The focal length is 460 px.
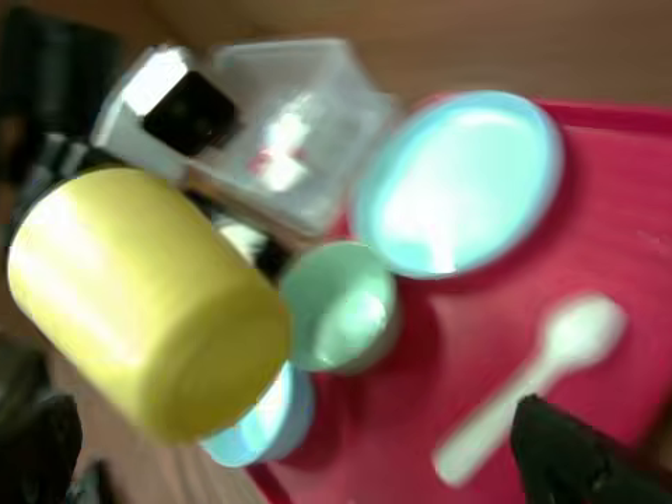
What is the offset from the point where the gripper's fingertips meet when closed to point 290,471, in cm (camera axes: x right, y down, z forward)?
(-3.1, 15.5, 29.5)

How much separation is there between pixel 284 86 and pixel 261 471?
0.51m

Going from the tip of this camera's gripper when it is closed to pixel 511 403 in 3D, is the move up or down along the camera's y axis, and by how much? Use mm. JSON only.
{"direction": "down", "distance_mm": 64}

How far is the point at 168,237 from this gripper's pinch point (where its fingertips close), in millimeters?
102

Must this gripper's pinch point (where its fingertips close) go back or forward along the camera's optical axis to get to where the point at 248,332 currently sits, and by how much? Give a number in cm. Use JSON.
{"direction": "forward", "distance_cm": 7.2}

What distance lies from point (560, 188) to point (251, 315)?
0.940 feet

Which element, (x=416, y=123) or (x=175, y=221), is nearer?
(x=175, y=221)

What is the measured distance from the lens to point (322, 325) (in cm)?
41.6

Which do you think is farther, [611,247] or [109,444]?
[109,444]

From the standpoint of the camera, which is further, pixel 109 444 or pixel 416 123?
pixel 109 444

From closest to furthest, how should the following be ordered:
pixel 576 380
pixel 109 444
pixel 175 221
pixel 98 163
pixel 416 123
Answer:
pixel 175 221, pixel 98 163, pixel 576 380, pixel 416 123, pixel 109 444

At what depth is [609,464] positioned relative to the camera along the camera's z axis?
7.1cm

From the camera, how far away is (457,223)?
396 mm

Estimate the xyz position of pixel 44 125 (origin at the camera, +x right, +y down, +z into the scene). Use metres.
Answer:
(-0.171, -0.074, 0.251)

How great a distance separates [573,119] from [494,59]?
13.1 centimetres

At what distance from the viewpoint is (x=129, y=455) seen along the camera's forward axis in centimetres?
53.9

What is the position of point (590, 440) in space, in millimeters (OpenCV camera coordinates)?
(41, 30, 76)

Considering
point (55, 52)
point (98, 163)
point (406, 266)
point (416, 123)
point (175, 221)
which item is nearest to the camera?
point (175, 221)

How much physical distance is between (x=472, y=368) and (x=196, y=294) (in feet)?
0.80

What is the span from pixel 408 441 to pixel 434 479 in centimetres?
3.2

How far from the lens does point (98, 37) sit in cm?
24.7

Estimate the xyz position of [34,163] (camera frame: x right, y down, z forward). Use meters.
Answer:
(-0.175, -0.051, 0.247)

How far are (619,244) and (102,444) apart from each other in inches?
24.63

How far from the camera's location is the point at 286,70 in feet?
1.99

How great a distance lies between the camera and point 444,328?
364 millimetres

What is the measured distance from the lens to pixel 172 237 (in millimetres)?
170

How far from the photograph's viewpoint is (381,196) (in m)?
0.46
